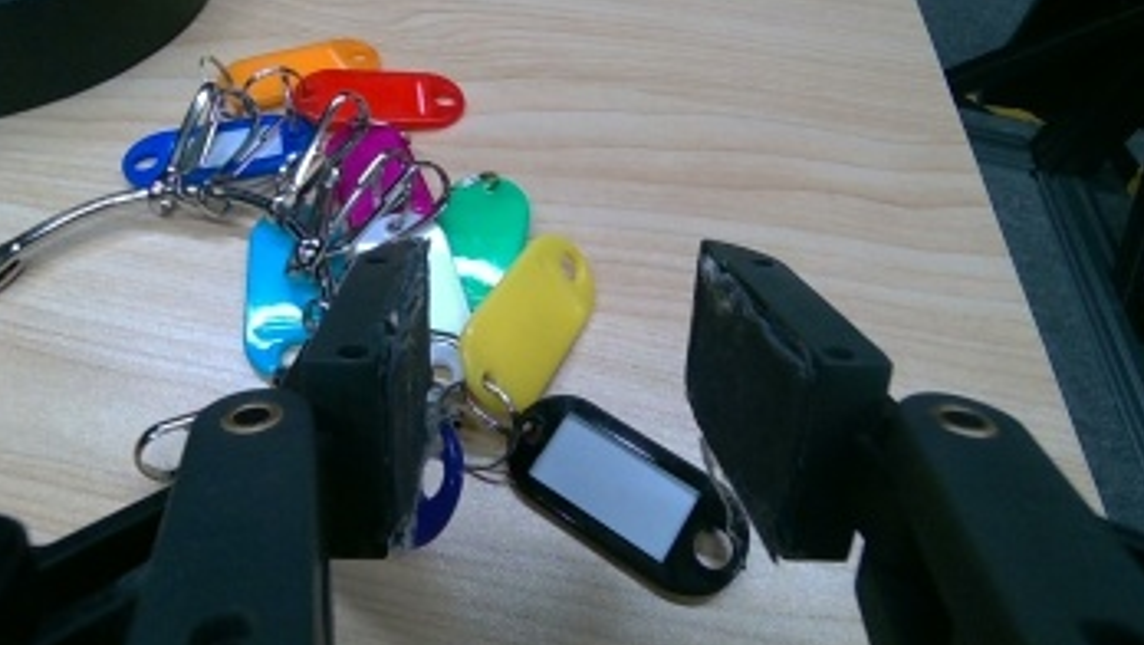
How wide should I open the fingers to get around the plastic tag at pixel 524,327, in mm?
20 mm
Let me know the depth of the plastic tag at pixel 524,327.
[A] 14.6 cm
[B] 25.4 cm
[A] 14.6 cm
